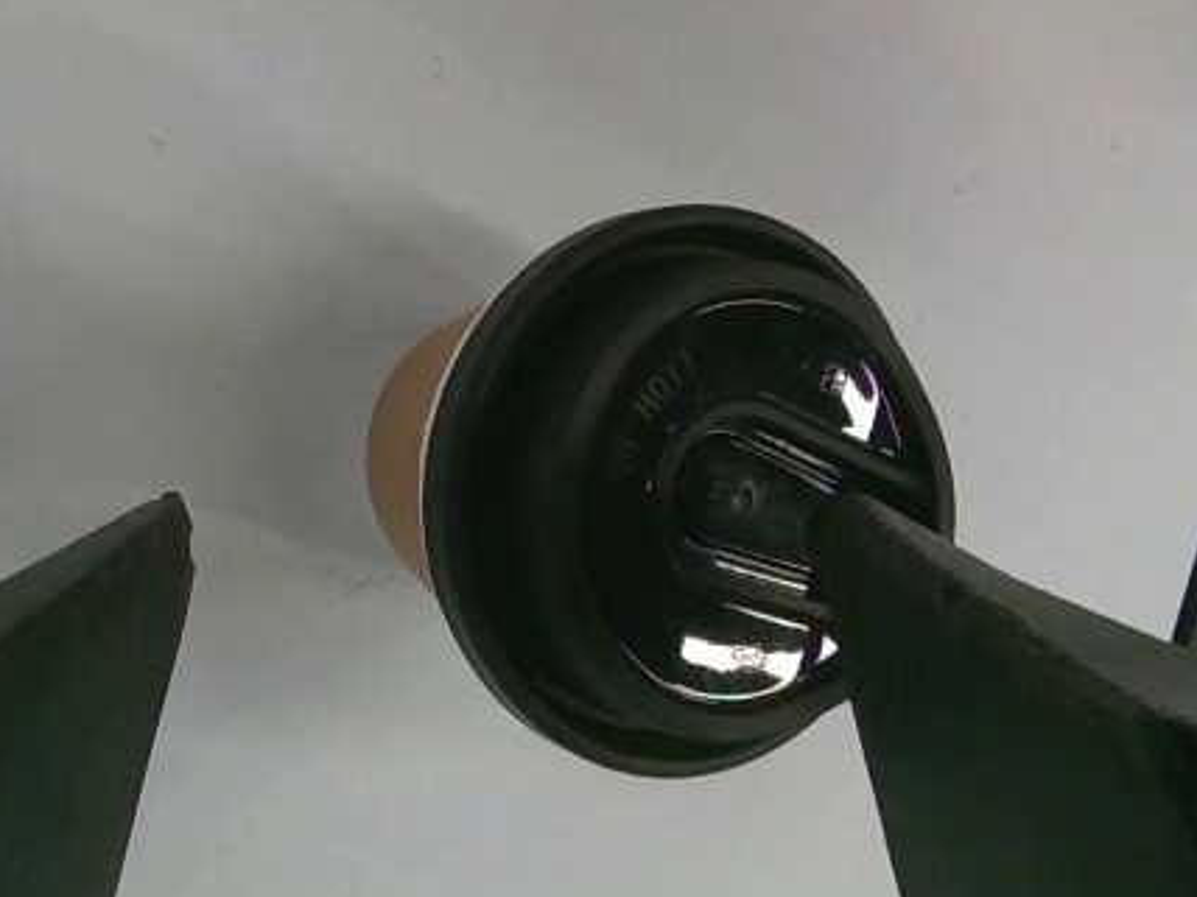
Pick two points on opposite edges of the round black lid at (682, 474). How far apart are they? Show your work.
True size ≈ 8.4 cm
Edges: (525, 718), (825, 253)
Apparent size = √((825 − 525)² + (718 − 253)²) = 553 px
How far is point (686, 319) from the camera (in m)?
0.15
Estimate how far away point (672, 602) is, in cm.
15.1
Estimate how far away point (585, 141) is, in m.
0.26
